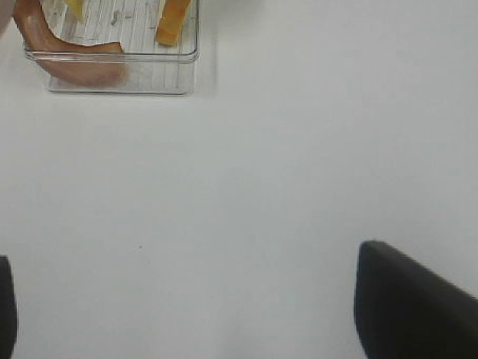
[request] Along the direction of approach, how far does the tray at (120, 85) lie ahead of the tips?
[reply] 31.6 cm
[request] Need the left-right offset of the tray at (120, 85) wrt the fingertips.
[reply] left 3.9 cm
